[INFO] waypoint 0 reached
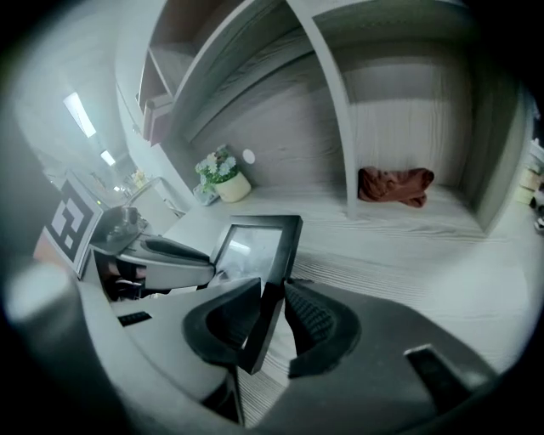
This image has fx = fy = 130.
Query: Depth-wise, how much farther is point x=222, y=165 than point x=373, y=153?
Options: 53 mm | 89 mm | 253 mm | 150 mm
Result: 150 mm
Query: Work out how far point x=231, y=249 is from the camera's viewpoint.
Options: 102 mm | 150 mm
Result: 150 mm
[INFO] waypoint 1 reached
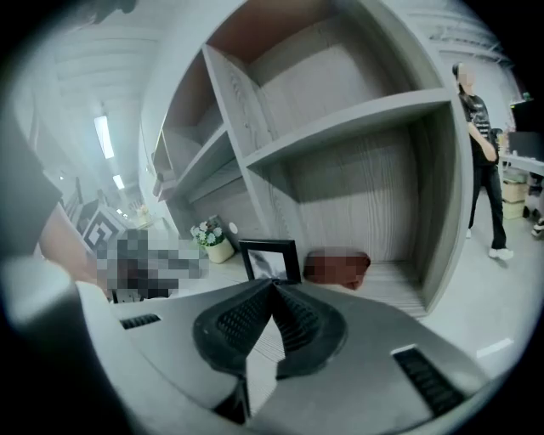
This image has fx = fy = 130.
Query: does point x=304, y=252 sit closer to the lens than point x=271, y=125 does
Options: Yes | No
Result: No
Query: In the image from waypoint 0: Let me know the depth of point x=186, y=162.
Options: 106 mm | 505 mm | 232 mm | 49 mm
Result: 505 mm
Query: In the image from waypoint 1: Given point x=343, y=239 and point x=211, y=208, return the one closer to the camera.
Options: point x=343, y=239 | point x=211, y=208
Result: point x=343, y=239
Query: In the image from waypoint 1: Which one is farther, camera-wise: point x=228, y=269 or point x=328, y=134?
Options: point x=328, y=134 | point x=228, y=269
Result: point x=228, y=269
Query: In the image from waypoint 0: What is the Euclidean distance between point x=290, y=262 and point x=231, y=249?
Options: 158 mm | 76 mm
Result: 76 mm
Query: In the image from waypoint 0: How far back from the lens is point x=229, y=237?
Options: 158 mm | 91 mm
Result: 158 mm
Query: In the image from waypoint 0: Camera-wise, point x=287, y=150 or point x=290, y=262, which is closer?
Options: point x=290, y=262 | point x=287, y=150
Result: point x=290, y=262
